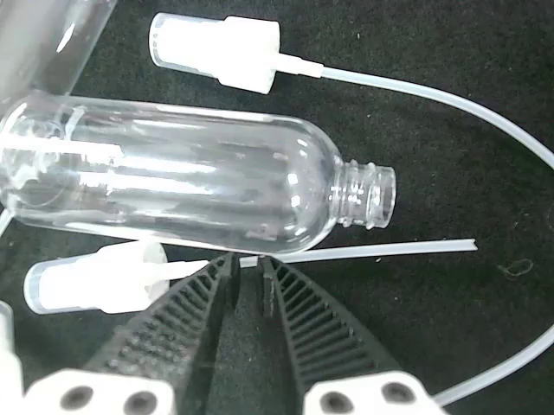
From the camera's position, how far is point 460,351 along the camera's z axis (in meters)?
0.148

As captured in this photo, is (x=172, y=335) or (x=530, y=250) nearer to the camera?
(x=172, y=335)

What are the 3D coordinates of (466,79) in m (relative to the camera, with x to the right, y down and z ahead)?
(0.074, -0.048, 0.151)

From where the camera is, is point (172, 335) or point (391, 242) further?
point (391, 242)

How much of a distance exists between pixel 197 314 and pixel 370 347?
4.3 centimetres

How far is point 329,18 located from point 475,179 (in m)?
0.085

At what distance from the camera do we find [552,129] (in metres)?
0.148

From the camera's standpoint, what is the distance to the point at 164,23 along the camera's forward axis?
0.140 meters

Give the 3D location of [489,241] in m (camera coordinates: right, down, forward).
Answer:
(0.082, 0.014, 0.149)

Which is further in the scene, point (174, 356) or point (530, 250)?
point (530, 250)

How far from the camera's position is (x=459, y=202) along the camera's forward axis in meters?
0.152

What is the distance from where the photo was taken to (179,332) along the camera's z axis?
93mm

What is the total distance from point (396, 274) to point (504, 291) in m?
0.040

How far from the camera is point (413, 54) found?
0.153 m

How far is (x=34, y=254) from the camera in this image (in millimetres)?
153

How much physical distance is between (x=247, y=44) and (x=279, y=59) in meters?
0.013

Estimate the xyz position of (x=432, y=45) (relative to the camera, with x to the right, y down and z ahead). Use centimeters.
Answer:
(6.2, -6.1, 15.2)

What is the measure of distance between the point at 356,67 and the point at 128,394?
135mm

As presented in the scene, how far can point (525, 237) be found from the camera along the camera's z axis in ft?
0.486

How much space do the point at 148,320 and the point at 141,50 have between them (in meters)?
0.114

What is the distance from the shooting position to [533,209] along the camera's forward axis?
148 mm
